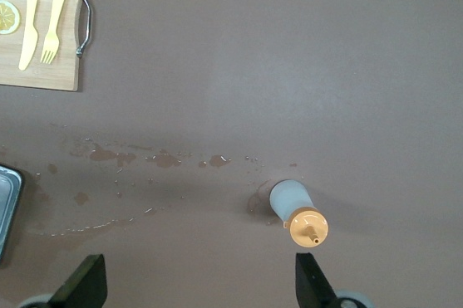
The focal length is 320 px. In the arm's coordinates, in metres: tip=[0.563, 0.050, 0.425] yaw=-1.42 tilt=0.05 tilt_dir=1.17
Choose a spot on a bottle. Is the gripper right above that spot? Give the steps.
Bottle: pixel (292, 203)
Spot straight below the gripper: (225, 152)
Gap right in the image ≈ 0.102 m
Gap up in the image ≈ -0.066 m
Image right, in the arm's axes = (cos(yaw), sin(yaw)) = (cos(-1.42), sin(-1.42)) = (0.150, -0.989)
Image up, in the arm's axes = (-sin(yaw), cos(yaw)) = (0.989, 0.150)
Move = gap right × image right + gap up × image up = 0.102 × (0.150, -0.989) + (-0.066) × (0.989, 0.150) = (-0.050, -0.111) m
Goal = tip + move = (0.563, 0.050) + (-0.050, -0.111) = (0.513, -0.061) m
Distance to move = √((-0.050)² + (-0.111)²) = 0.122 m
Lined up (within 0.02 m)? 0.122 ≥ 0.02, so no
